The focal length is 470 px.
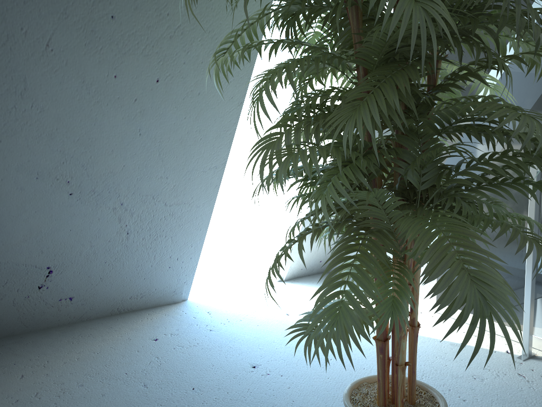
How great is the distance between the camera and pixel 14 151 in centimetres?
178

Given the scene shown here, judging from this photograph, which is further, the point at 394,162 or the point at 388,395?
the point at 388,395

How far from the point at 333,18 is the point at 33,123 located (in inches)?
46.4

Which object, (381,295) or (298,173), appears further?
(298,173)

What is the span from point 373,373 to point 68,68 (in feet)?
5.55

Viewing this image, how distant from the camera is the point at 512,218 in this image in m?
1.11

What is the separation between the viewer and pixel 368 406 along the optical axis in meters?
1.30

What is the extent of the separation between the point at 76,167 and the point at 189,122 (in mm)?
504

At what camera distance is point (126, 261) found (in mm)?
2484

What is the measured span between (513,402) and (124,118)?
6.06 ft

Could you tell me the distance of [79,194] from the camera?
205cm

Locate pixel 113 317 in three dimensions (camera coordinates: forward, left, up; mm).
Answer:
(2724, 917, -659)

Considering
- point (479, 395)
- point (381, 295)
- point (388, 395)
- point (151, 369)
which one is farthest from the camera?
point (151, 369)

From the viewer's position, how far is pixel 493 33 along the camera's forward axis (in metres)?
1.01

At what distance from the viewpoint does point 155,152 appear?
6.81 ft

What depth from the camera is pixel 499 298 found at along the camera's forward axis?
781 mm

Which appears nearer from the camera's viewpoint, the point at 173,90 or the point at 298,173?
the point at 298,173

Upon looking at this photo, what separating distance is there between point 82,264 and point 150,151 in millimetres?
741

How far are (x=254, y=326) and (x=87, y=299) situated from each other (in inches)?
36.5

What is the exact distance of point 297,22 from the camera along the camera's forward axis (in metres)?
1.31

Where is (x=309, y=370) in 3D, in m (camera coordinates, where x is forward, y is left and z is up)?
(2.03, -0.17, -0.72)

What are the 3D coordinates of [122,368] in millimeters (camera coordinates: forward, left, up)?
(2093, 664, -735)

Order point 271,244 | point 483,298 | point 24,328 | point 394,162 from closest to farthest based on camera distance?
point 483,298, point 394,162, point 24,328, point 271,244
